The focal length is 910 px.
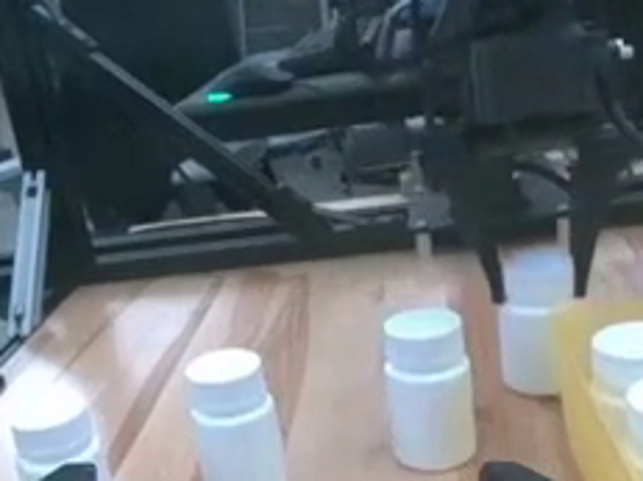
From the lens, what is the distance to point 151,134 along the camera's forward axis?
0.76m

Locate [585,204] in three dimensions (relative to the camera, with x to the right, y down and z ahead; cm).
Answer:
(12.6, -1.6, 46.2)

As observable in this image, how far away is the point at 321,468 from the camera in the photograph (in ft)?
1.46

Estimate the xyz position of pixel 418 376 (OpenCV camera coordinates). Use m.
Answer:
(0.043, 0.063, 0.417)

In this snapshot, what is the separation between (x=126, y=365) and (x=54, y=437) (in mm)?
232

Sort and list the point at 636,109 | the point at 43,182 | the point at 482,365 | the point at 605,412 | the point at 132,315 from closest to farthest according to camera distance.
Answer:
the point at 605,412 → the point at 636,109 → the point at 482,365 → the point at 132,315 → the point at 43,182

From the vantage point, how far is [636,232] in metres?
0.72

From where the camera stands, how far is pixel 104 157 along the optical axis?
0.78 metres

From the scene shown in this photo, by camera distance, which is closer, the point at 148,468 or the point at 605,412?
the point at 605,412

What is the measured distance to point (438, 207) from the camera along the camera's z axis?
74.1 cm

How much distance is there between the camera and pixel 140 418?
0.53 meters

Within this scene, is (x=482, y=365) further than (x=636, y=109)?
Yes

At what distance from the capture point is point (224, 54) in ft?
5.85

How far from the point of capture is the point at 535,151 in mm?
439

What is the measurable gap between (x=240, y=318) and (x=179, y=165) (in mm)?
188

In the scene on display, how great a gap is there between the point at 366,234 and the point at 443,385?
35.5 centimetres

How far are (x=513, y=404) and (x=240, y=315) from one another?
24.6 cm

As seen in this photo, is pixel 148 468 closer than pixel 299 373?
Yes

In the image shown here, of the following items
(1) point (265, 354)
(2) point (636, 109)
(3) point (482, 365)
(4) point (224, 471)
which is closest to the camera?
(4) point (224, 471)

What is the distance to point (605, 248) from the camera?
70.0cm

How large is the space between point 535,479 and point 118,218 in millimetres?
740

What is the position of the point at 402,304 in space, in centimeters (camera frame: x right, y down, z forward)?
(5.5, 4.6, 64.4)

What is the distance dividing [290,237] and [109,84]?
19.6 cm
